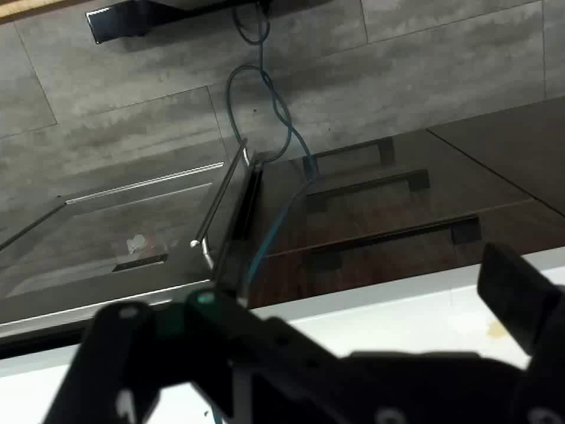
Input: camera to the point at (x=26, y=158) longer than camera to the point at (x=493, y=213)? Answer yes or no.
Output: Yes.
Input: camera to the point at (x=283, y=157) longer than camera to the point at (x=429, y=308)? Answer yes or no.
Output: Yes.
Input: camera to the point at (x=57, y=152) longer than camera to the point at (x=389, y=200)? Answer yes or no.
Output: Yes.
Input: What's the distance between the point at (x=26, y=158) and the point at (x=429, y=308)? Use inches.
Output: Around 51.5 inches.
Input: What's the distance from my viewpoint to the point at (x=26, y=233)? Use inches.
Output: Around 41.1 inches.
